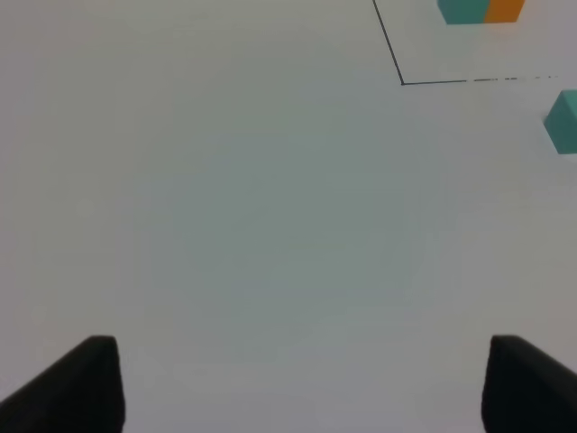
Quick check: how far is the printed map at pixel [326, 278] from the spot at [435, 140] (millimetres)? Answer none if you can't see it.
none

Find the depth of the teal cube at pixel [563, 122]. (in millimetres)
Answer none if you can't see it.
487 mm or so.

